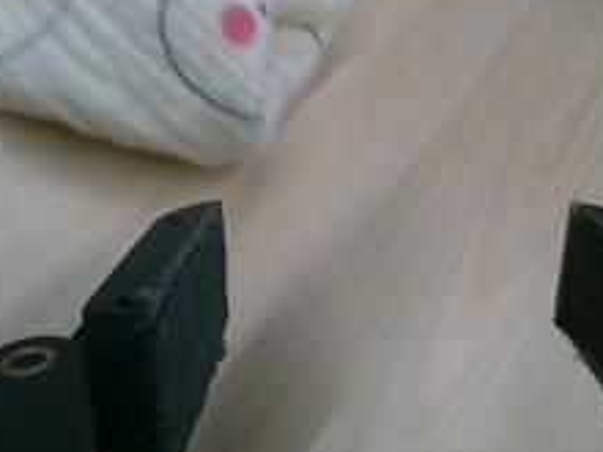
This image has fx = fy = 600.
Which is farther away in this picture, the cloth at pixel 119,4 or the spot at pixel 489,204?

spot at pixel 489,204

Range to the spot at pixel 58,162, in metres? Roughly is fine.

0.14

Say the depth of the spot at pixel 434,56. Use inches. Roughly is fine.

8

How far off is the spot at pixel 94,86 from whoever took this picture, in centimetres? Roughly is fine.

13

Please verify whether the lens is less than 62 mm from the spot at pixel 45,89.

no

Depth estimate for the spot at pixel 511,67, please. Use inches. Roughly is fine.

8

